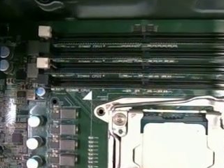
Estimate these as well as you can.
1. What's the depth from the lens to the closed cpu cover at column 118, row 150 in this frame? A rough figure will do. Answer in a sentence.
The distance between the lens and the closed cpu cover at column 118, row 150 is 180 mm.
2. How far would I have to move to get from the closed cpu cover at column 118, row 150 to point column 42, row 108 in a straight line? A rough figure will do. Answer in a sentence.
The closed cpu cover at column 118, row 150 and point column 42, row 108 are 59 mm apart.
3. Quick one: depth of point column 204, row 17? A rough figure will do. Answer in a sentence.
The camera is separated from point column 204, row 17 by 192 mm.
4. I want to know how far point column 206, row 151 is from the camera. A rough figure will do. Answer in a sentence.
The camera is separated from point column 206, row 151 by 177 mm.
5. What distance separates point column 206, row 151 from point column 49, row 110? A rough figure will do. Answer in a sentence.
Taking depth into account, point column 206, row 151 and point column 49, row 110 are 106 mm apart.
